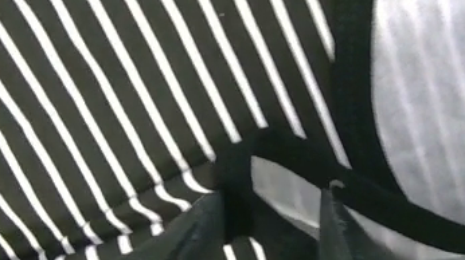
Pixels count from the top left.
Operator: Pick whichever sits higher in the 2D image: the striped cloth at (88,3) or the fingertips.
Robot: The striped cloth at (88,3)
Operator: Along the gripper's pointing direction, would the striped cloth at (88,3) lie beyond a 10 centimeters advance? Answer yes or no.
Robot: No
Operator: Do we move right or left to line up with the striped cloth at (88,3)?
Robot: Left
